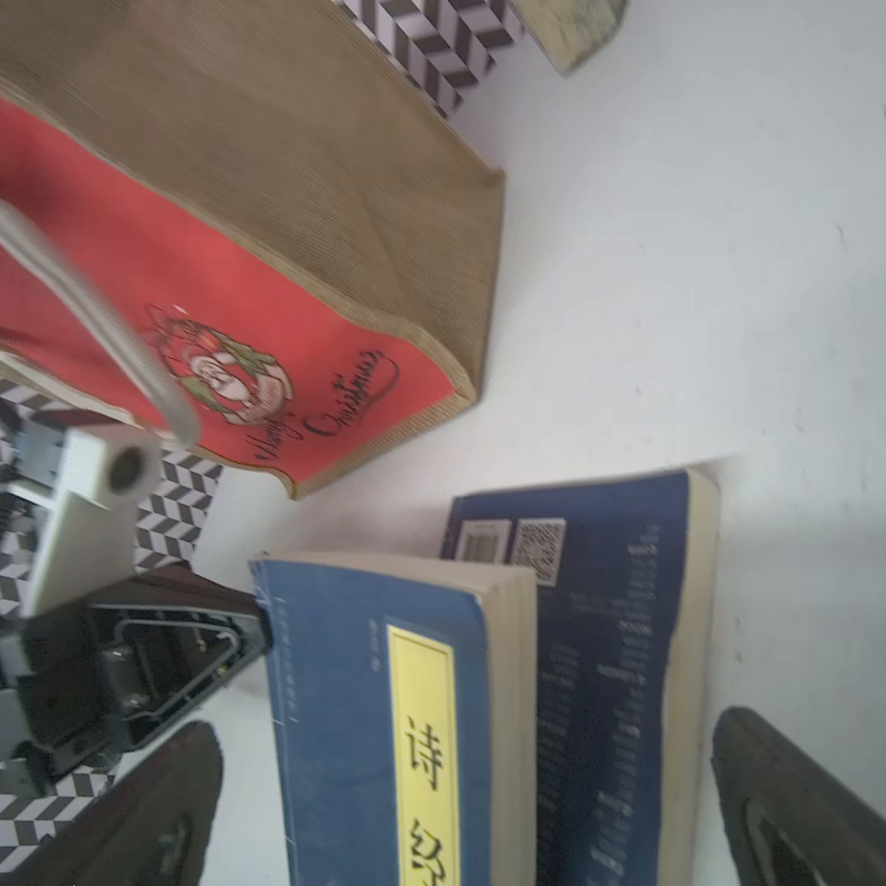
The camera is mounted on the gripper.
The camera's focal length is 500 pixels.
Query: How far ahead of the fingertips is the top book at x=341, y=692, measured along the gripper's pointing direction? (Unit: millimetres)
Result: 44
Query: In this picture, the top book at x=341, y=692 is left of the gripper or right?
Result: left
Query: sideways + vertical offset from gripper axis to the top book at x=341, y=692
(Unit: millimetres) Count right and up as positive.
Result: [-25, -42]
